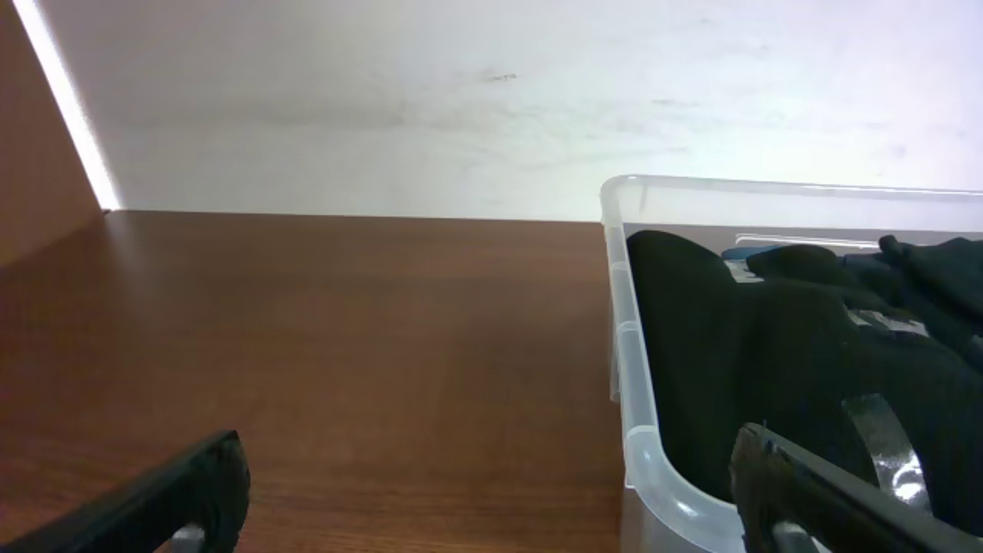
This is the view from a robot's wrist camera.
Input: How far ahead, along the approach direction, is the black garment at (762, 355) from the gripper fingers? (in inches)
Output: Roughly 3.5 in ahead of the tips.
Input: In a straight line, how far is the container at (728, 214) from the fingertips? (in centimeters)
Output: approx 31.9 cm
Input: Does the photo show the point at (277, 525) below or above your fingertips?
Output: In the photo, the point at (277, 525) is below the fingertips.
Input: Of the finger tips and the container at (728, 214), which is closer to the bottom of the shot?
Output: The finger tips are closer to the bottom edge than the container at (728, 214).
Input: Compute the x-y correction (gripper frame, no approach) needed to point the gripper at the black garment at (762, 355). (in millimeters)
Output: To line the gripper up with the black garment at (762, 355) in its own frame, it should move 104 mm right and 38 mm down.
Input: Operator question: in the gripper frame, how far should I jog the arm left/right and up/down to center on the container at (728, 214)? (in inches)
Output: Aligning the claw with the container at (728, 214) in gripper coordinates takes 6.6 in right and 1.7 in down.
